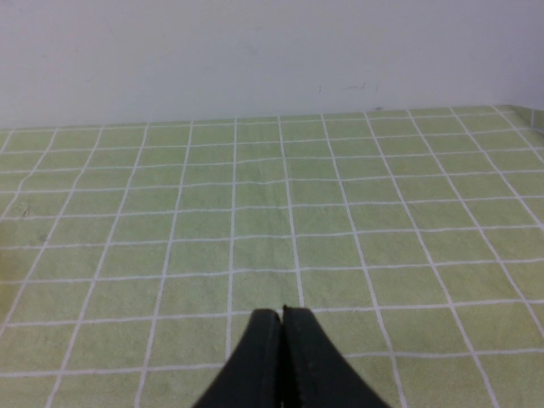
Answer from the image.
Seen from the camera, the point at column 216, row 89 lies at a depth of 60.1 cm.
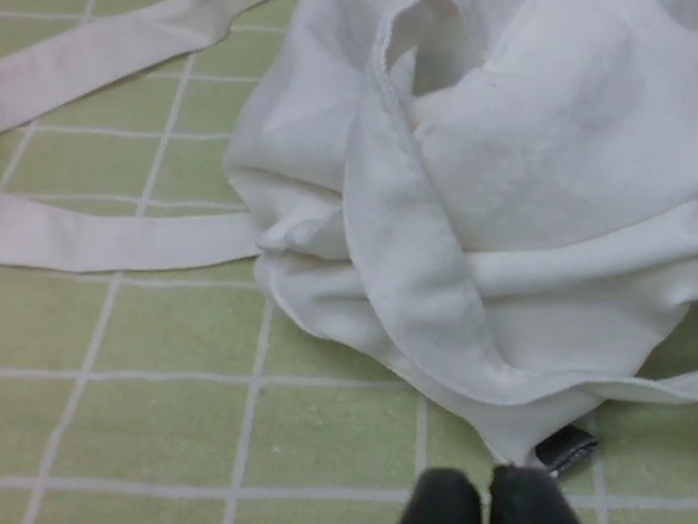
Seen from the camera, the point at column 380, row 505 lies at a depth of 28.3 cm.
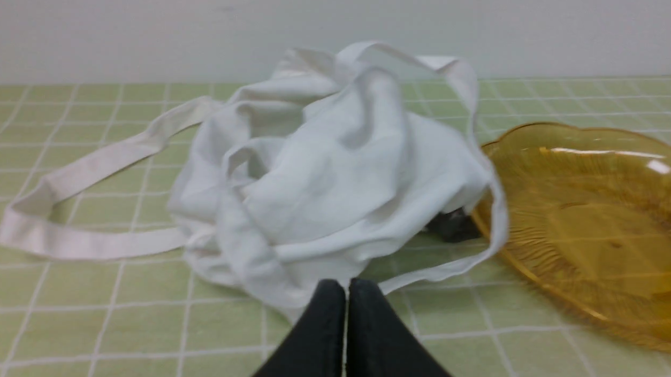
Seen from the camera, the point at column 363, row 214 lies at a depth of 26.6 cm.
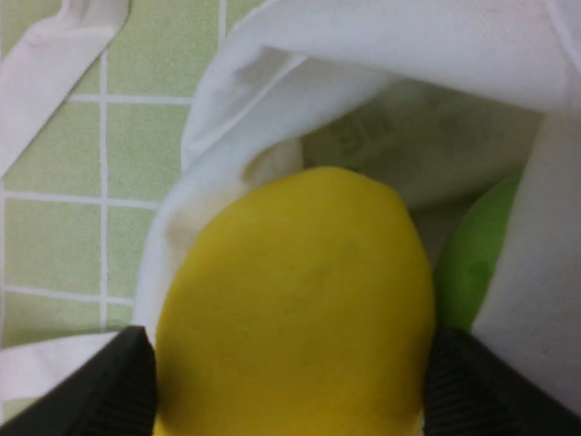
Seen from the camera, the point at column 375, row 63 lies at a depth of 12.7 cm.
